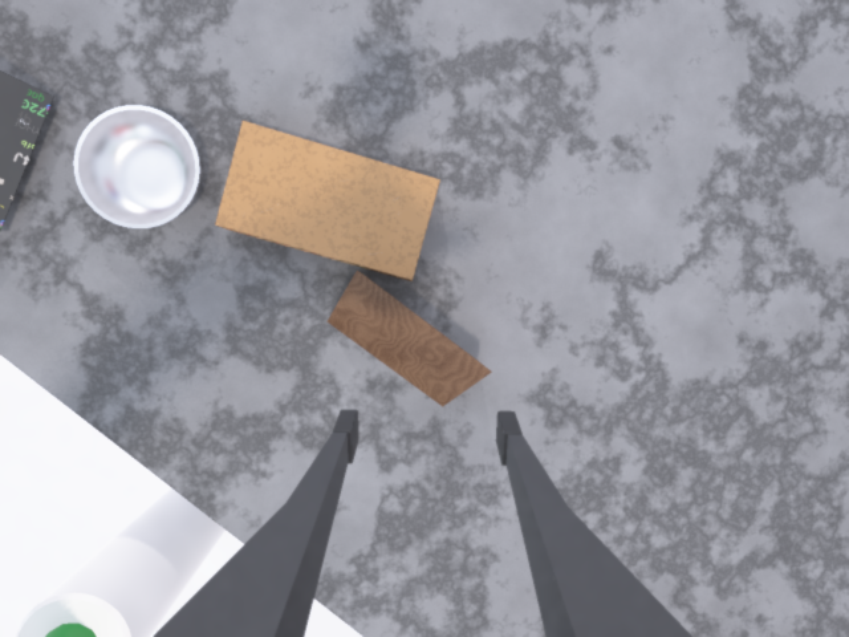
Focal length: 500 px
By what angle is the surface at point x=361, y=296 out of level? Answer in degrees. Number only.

52

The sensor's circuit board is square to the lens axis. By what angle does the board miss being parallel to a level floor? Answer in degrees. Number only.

5

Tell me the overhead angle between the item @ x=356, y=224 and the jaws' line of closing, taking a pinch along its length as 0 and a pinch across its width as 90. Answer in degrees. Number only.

15

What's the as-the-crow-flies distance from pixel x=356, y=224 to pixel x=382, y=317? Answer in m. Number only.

0.075

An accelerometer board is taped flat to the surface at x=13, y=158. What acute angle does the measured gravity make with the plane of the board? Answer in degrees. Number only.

48

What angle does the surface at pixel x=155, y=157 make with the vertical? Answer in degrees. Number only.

90

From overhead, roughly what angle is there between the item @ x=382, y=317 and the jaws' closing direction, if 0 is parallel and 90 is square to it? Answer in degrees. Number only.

36

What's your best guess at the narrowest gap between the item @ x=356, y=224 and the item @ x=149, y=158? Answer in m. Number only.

0.020

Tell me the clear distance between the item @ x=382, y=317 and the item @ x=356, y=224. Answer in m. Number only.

0.005

